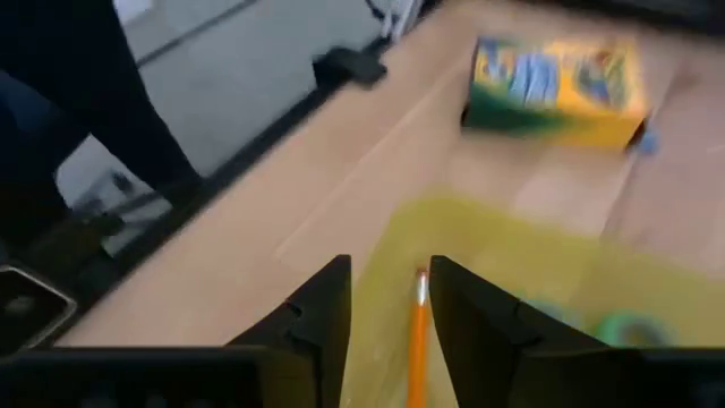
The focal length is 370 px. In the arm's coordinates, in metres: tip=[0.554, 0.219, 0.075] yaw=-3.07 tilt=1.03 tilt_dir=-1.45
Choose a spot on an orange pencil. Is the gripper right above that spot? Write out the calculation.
Orange pencil: pixel (419, 329)
Going straight down, the gripper lands at: (395, 345)
Offset right in the image ≈ 0.011 m
Offset up in the image ≈ 0.006 m
Image right, in the arm's axes = (cos(yaw), sin(yaw)) = (cos(-3.07), sin(-3.07)) = (-0.997, -0.072)
Image up, in the arm's axes = (-sin(yaw), cos(yaw)) = (0.072, -0.997)
Move = offset right · image right + offset up · image up = 0.011 · (-0.997, -0.072) + 0.006 · (0.072, -0.997) = (-0.011, -0.007) m
Goal = tip + move = (0.554, 0.219) + (-0.011, -0.007) = (0.543, 0.212) m
Distance to move = √((-0.011)² + (-0.007)²) = 0.013 m
Lined up (within 0.02 m)? 0.013 < 0.02, so yes
